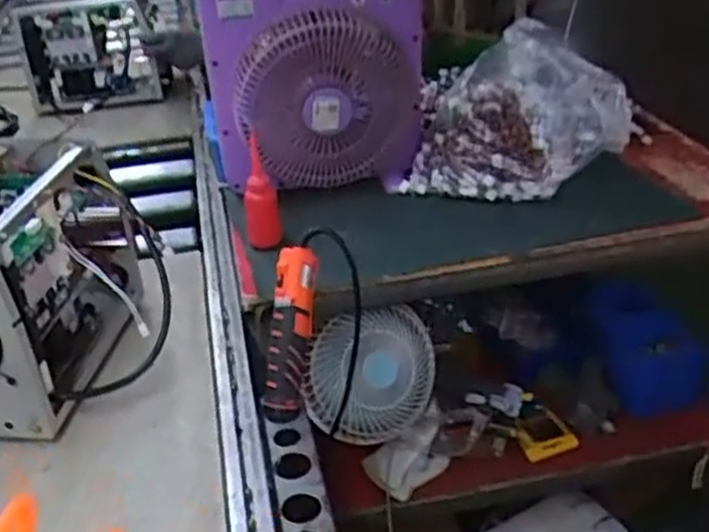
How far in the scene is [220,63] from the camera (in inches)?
46.57

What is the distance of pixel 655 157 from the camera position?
124.0 centimetres

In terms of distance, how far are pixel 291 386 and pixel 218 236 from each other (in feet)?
1.413

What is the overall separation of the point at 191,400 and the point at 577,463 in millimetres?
696

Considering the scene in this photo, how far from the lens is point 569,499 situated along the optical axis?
1440 millimetres

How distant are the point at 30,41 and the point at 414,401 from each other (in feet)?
4.207

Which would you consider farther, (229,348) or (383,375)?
(383,375)

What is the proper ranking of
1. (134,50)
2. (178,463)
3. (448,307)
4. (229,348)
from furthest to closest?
(134,50) > (448,307) > (229,348) > (178,463)

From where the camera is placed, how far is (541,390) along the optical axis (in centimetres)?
156.8

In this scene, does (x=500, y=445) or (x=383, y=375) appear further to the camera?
(x=500, y=445)

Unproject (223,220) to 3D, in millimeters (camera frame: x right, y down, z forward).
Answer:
(-215, -75, 1313)

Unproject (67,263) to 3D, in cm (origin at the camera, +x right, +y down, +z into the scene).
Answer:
(-33.4, -0.3, 92.9)

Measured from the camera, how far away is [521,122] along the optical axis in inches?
47.44

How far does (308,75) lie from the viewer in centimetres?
115.6

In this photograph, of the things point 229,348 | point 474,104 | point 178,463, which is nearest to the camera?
point 178,463

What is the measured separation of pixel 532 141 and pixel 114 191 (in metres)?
0.605

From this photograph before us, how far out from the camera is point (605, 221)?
1190 millimetres

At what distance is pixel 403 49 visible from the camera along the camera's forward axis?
122.8cm

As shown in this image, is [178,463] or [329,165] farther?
[329,165]

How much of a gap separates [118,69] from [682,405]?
1.405 meters

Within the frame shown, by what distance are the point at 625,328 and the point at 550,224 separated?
0.397 metres

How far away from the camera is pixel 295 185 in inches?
49.94

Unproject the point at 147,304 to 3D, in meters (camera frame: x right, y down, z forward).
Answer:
(-0.292, 0.055, 1.128)
